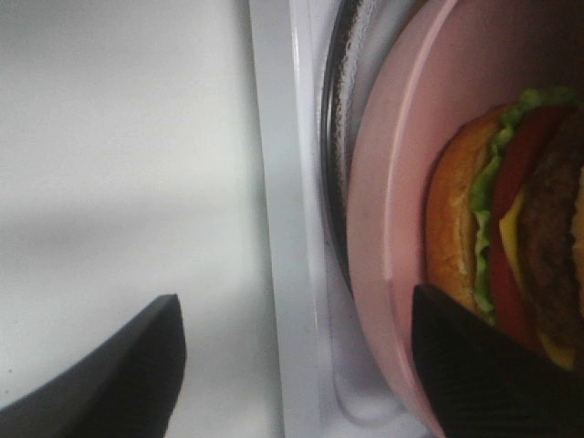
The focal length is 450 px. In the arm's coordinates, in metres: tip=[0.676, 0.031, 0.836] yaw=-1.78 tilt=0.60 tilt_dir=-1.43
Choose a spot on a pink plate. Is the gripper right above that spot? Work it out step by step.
Pink plate: pixel (383, 182)
Spot straight below the gripper: (179, 263)
Offset right in the picture ~ 0.036 m
Offset up in the picture ~ 0.041 m
Picture right, in the arm's axes = (cos(yaw), sin(yaw)) = (cos(-1.78), sin(-1.78)) = (-0.208, -0.978)
Picture up, in the arm's axes = (-sin(yaw), cos(yaw)) = (0.978, -0.208)
Move = offset right * picture right + offset up * picture up = 0.036 * (-0.208, -0.978) + 0.041 * (0.978, -0.208) = (0.033, -0.044) m
New position = tip + move = (0.676, 0.031) + (0.033, -0.044) = (0.709, -0.013) m
Length of the move = sqrt(0.033**2 + (-0.044)**2) = 0.055 m
Lined up (within 0.02 m)? 0.055 >= 0.02, so no
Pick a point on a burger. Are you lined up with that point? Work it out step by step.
Burger: pixel (511, 246)
Spot straight below the gripper: (179, 263)
Offset right in the picture ~ 0.089 m
Offset up in the picture ~ 0.016 m
Picture right, in the arm's axes = (cos(yaw), sin(yaw)) = (cos(-1.78), sin(-1.78)) = (-0.208, -0.978)
Picture up, in the arm's axes = (-sin(yaw), cos(yaw)) = (0.978, -0.208)
Move = offset right * picture right + offset up * picture up = 0.089 * (-0.208, -0.978) + 0.016 * (0.978, -0.208) = (-0.003, -0.090) m
New position = tip + move = (0.676, 0.031) + (-0.003, -0.090) = (0.673, -0.059) m
Length of the move = sqrt((-0.003)**2 + (-0.090)**2) = 0.090 m
Lined up (within 0.02 m)? 0.090 >= 0.02, so no
